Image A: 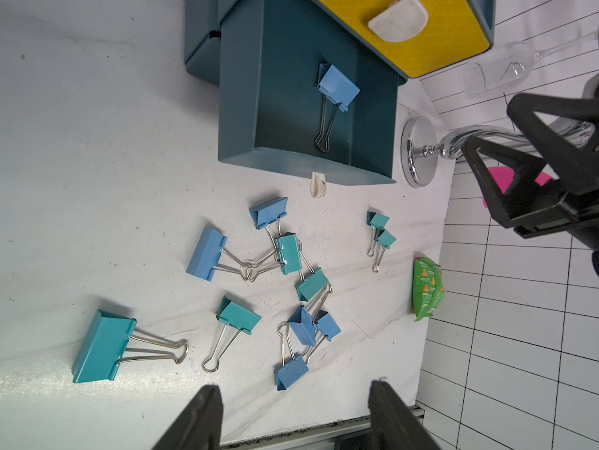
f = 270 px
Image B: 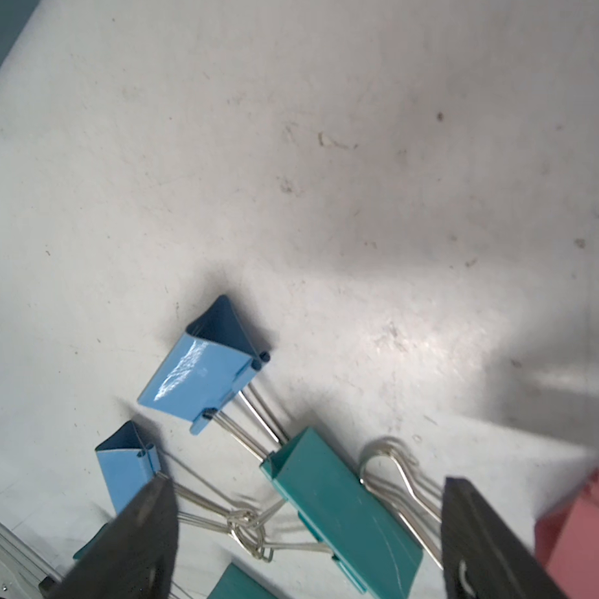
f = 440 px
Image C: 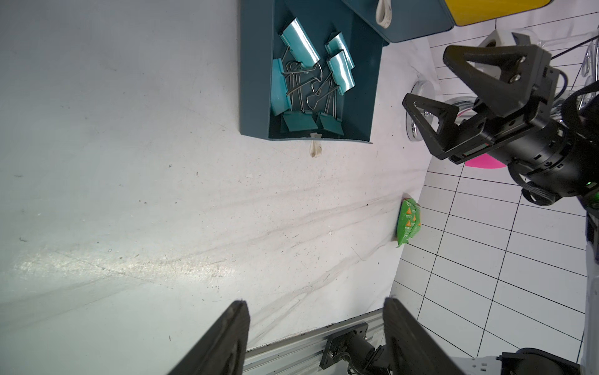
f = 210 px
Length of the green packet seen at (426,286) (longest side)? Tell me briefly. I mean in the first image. I'd put the green packet seen at (426,286) at 13.8 centimetres.
